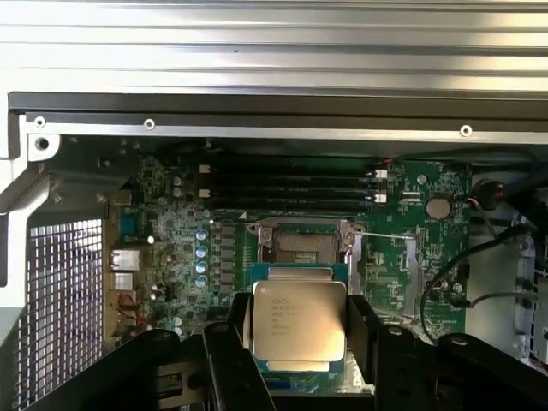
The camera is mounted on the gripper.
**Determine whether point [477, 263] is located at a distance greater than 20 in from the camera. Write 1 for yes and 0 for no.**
0

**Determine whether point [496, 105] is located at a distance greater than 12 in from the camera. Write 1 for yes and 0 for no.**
0

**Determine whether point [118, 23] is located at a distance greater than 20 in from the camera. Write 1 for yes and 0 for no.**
0

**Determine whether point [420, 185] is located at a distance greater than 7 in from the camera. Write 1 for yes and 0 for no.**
1

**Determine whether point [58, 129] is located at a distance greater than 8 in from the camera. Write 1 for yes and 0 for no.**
0

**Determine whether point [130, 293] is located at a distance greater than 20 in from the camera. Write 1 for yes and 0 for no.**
0

